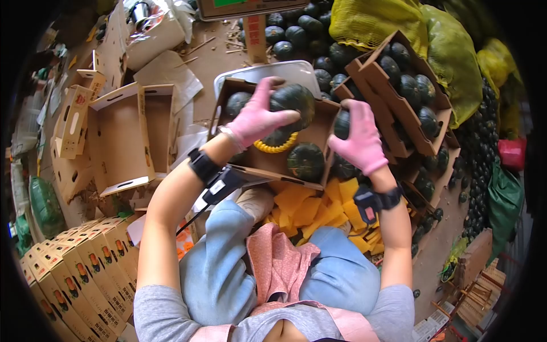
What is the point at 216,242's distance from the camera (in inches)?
11.34

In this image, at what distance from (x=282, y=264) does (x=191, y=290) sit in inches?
11.09

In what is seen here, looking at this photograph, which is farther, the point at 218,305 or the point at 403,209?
the point at 403,209

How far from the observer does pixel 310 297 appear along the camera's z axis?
11.11 inches

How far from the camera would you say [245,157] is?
0.46 metres

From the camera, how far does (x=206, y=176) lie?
10.56 inches

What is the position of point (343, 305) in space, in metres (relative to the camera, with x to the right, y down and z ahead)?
(0.121, 0.220, 0.208)

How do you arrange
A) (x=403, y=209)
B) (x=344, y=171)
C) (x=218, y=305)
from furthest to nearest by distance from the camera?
1. (x=344, y=171)
2. (x=403, y=209)
3. (x=218, y=305)

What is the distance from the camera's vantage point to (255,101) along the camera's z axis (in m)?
0.28

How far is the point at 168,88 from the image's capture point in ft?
1.46

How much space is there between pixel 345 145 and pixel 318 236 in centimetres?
33.8

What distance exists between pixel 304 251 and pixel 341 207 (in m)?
0.20

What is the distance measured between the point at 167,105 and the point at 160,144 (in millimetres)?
129

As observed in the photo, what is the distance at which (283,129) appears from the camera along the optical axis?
330 millimetres

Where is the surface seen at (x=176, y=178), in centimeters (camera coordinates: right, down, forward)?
(-14.7, 0.8, 24.5)

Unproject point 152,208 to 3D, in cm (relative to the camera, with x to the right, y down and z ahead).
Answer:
(-18.7, 5.6, 23.0)

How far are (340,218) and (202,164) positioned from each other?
0.48 metres

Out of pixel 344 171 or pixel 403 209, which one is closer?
pixel 403 209

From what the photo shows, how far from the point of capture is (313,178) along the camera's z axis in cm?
42.0

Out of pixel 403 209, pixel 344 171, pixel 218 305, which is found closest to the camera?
pixel 218 305

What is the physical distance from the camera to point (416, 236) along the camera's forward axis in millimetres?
597

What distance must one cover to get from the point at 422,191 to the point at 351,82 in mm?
453
